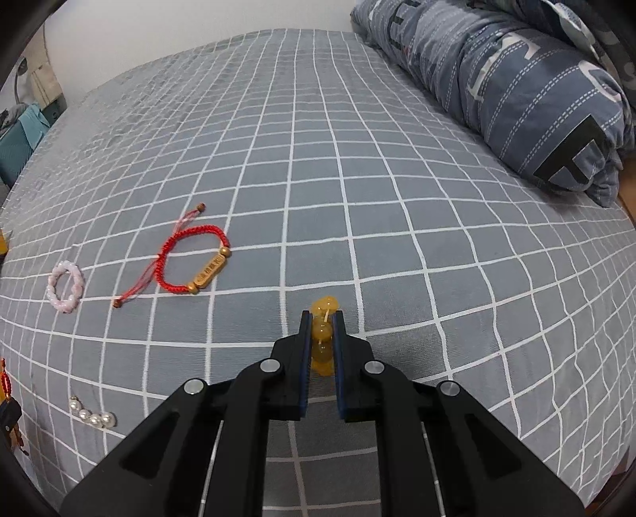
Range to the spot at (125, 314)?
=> 5.5 in
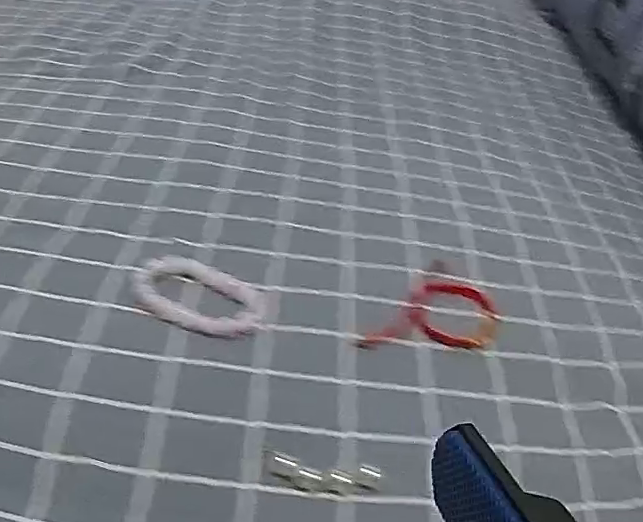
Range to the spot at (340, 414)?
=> 13.1 in
